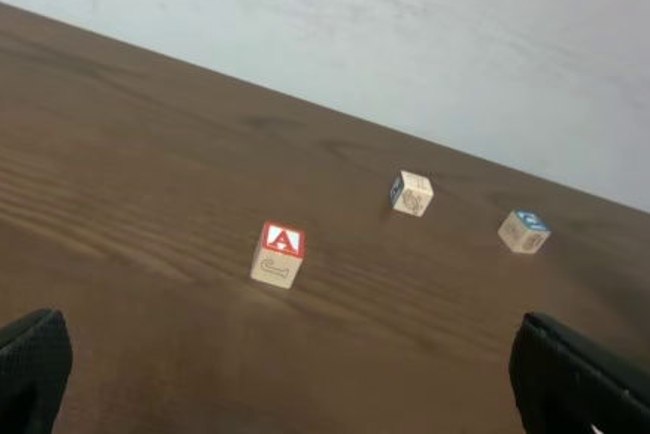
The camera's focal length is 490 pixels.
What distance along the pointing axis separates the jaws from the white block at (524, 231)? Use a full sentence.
Moving straight along its axis, the tool tip reaches the level of the white block at (524, 231) after 0.319 meters.

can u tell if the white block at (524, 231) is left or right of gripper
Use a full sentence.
To grasp the white block at (524, 231), the jaws have to slide right.

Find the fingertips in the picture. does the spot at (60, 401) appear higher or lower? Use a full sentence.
In the picture, the spot at (60, 401) appears lower than the fingertips.

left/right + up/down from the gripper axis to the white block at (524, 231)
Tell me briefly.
Shift 0.227 meters right and 0.189 meters down.

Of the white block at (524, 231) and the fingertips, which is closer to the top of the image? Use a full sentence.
The white block at (524, 231) is closer to the top edge than the fingertips.

